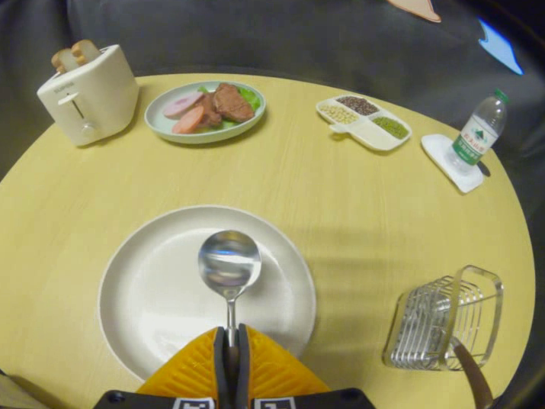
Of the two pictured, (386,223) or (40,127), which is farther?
(40,127)

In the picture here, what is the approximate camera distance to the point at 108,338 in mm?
170

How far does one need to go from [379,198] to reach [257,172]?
176 mm

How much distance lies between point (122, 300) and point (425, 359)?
305mm

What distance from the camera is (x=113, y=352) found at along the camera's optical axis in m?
0.159

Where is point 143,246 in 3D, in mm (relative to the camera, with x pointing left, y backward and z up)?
(142, -246, -51)

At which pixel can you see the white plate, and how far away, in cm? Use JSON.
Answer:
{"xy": [137, 288], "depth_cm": 22.4}

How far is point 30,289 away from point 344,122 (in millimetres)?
592

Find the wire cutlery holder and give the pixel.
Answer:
(444, 319)

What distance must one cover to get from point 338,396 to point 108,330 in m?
0.233

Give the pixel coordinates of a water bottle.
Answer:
[477, 131]

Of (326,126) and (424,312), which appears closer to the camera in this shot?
(424,312)

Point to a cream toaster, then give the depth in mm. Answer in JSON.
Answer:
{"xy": [88, 98], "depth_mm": 286}

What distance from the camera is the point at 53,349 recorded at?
0.546 ft

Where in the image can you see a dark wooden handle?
(474, 378)

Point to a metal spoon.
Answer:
(229, 262)

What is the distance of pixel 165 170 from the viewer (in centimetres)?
34.2

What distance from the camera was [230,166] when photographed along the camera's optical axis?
35.0 centimetres

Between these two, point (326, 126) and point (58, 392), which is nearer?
point (58, 392)

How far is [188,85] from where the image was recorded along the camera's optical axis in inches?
17.48

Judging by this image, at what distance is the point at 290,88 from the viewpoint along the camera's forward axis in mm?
516

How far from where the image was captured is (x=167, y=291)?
0.228 m

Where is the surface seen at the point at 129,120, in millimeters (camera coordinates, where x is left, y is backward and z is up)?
(257, -394, 195)
